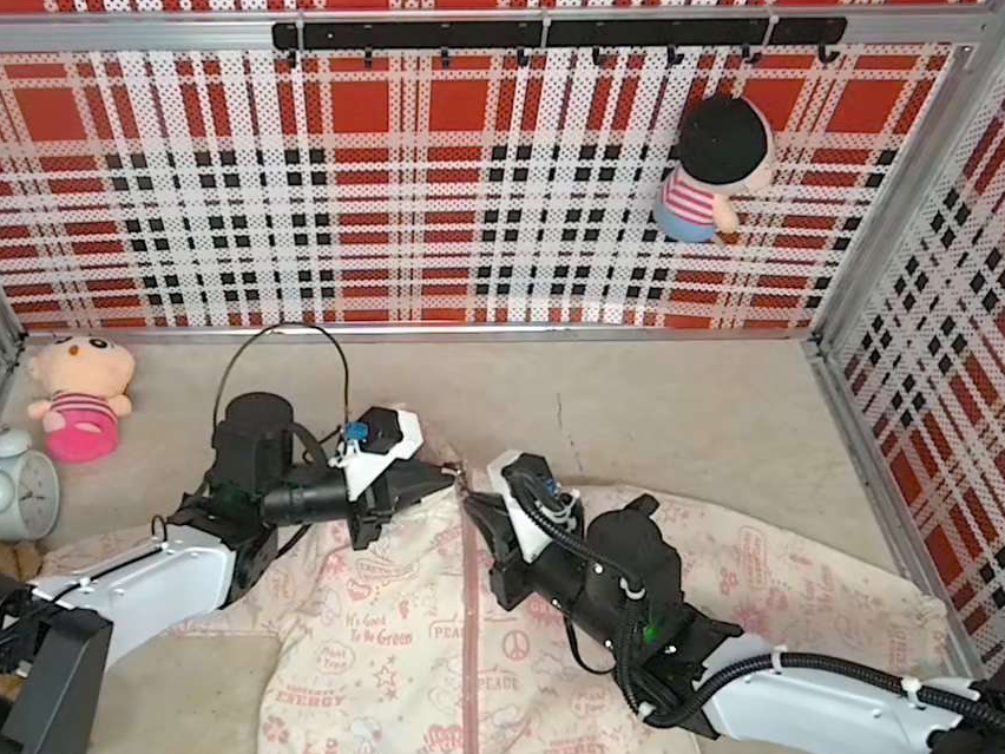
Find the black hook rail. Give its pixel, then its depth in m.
(366, 34), 0.895 m
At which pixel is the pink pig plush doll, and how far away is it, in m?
(85, 382), 1.103 m
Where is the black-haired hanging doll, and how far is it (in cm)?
(726, 141), 93.9 cm
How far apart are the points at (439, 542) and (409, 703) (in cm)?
17.6
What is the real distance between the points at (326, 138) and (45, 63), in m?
0.323
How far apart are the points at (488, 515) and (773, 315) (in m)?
0.709
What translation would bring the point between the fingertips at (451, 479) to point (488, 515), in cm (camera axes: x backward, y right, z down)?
2.5, 3.2, 3.0
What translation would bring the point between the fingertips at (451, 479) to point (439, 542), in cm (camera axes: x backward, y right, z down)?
-6.3, -0.7, 6.8
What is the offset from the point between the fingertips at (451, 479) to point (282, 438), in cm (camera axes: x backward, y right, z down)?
10.3, -14.6, -4.1
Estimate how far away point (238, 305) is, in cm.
127.2
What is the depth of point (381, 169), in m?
1.089
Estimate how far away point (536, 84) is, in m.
0.995
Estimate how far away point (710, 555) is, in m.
0.927
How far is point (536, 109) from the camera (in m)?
1.015
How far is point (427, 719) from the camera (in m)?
0.885
